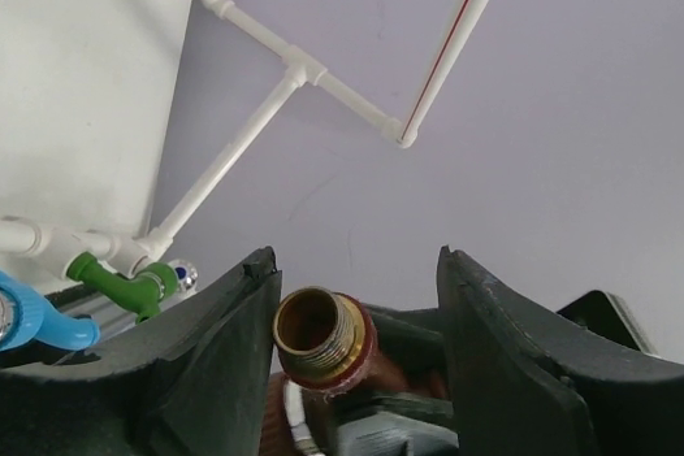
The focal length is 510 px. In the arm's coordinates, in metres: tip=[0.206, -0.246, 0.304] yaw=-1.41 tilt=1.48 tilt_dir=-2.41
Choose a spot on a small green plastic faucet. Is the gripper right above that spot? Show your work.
Small green plastic faucet: at (121, 283)
Where the gripper would land: left of the image
Error right in the image ≈ -0.186 m (measured in the arm's xy plane; from this camera angle, the point appears right of the landing spot)
Error up in the image ≈ -0.273 m
Image right, in the arm's axes = (cos(yaw), sin(yaw)) = (cos(-1.41), sin(-1.41)) = (0.160, -0.987)
Image up, in the arm's axes = (-sin(yaw), cos(yaw)) = (0.987, 0.160)
Move = error right · image right + error up · image up = -0.186 · (0.160, -0.987) + (-0.273) · (0.987, 0.160) = (-0.299, 0.140) m
New position = tip + move = (0.206, -0.246) + (-0.299, 0.140) = (-0.093, -0.106) m
Length of the move = √((-0.299)² + 0.140²) = 0.330 m
Lined up (within 0.02 m)? 0.330 ≥ 0.02, so no
